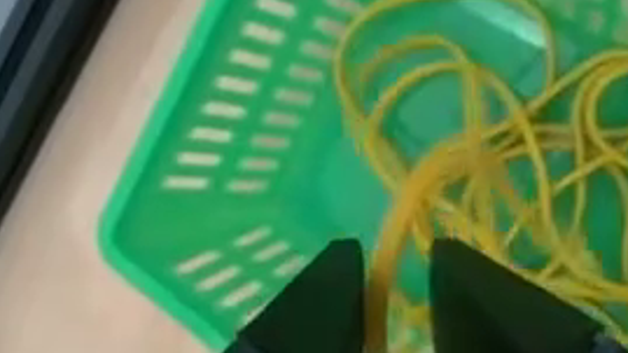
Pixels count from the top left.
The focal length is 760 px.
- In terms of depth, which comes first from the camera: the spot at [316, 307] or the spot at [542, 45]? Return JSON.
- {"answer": "spot at [316, 307]"}
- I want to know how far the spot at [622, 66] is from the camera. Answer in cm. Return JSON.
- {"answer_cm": 17.4}
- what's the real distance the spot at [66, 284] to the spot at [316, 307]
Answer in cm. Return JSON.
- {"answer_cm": 19.6}
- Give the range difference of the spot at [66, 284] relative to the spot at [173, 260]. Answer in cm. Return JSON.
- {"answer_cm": 7.3}
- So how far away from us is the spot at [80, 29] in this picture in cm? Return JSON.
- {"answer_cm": 23.8}
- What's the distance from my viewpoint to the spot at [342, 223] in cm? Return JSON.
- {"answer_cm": 21.4}
